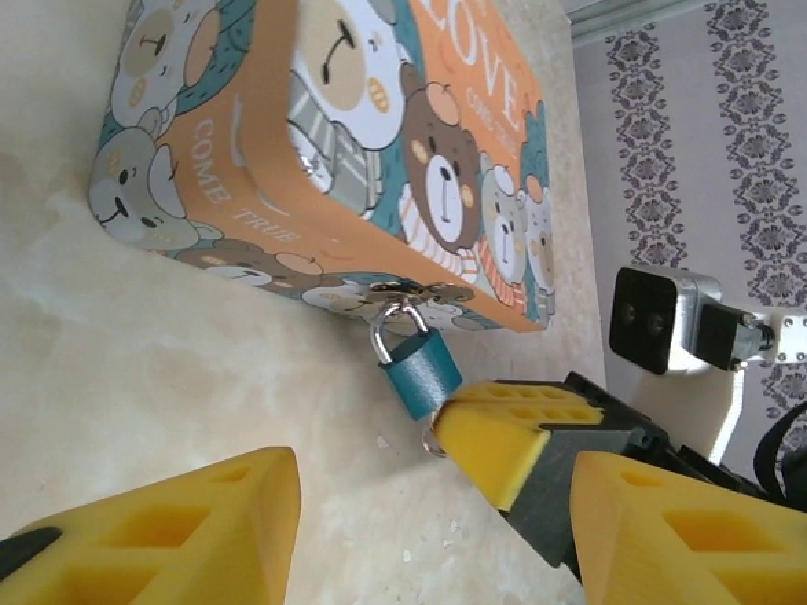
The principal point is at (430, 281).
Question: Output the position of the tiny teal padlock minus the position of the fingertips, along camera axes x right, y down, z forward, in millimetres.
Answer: [-5, -5, 93]

